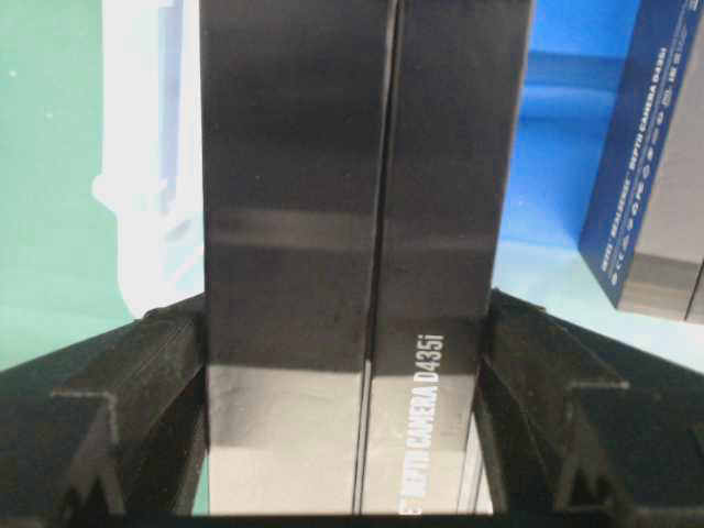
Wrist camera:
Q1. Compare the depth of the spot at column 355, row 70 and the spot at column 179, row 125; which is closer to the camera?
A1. The spot at column 355, row 70

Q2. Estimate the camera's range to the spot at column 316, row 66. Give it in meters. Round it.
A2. About 0.11 m

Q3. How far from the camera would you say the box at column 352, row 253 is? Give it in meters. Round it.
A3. About 0.12 m

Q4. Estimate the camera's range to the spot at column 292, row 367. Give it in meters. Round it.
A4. About 0.13 m

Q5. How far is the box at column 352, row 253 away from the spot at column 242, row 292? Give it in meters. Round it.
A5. About 0.02 m

